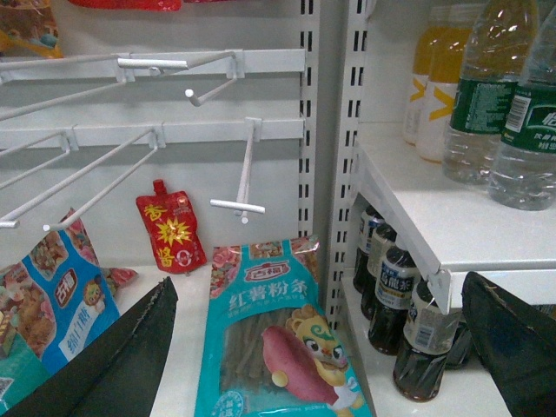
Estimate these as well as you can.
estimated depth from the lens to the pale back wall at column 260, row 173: 601mm
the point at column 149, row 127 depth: 503mm
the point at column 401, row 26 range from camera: 497mm
